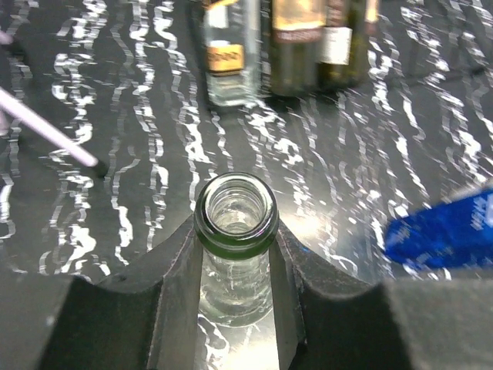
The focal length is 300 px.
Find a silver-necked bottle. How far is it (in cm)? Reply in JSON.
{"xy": [232, 22], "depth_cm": 36.1}
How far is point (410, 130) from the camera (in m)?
0.487
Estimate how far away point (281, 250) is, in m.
0.108
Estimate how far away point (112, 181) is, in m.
0.402
